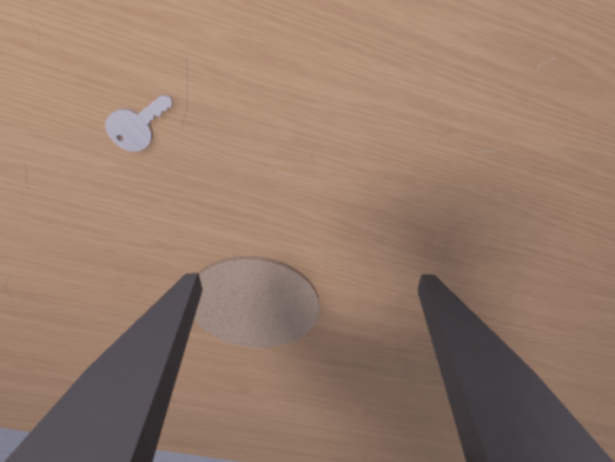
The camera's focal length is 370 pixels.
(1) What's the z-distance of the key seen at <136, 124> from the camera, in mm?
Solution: 194
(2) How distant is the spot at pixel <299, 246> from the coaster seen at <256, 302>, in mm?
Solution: 62
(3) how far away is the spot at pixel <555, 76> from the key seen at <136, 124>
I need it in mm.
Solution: 217
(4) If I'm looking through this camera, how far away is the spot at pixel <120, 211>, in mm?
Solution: 234
